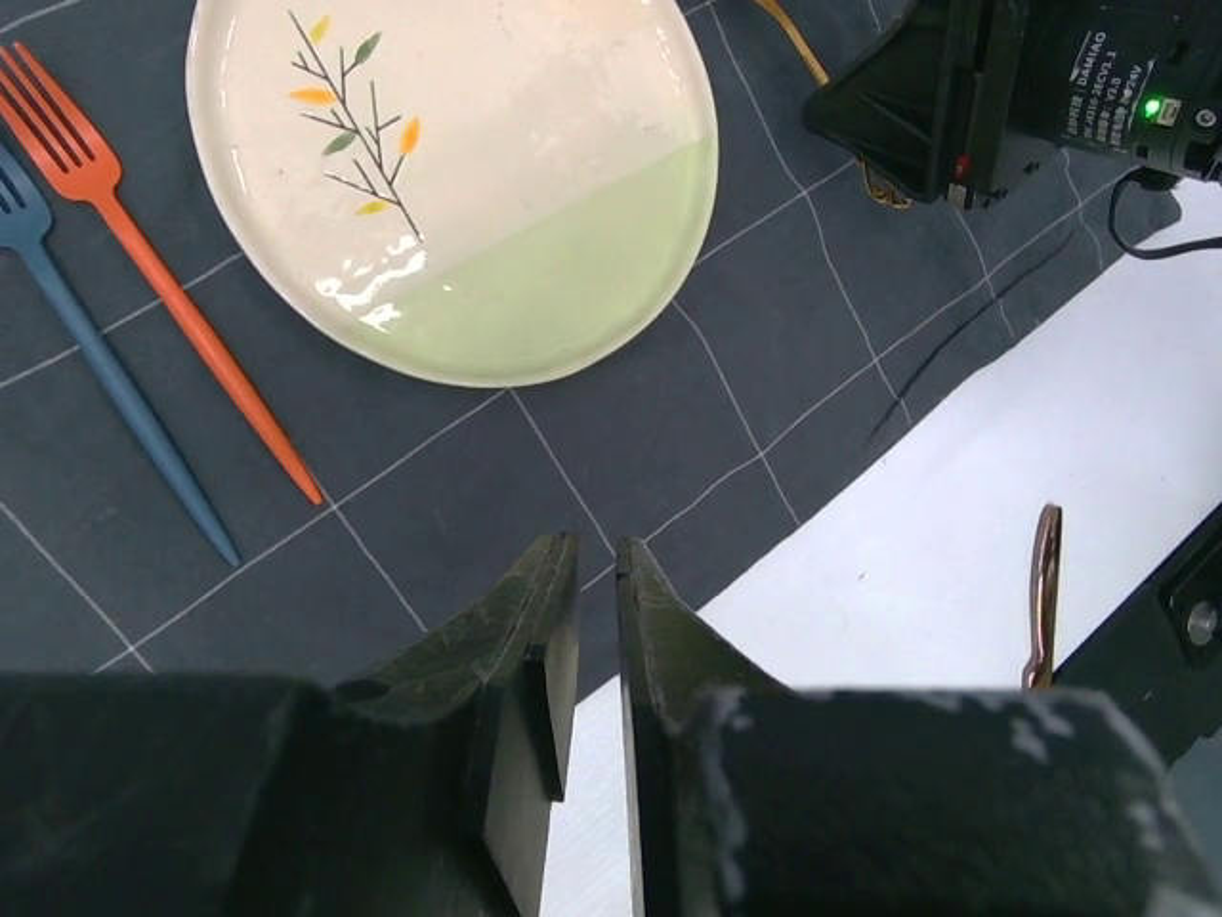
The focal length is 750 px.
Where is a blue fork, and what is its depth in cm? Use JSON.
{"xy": [155, 440], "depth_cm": 26.9}
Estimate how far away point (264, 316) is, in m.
0.282
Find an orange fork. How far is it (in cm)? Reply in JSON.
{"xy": [52, 128], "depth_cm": 25.4}
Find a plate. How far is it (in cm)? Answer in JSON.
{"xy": [468, 182], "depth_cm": 30.2}
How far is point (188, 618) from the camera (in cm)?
27.9
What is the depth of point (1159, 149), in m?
0.213
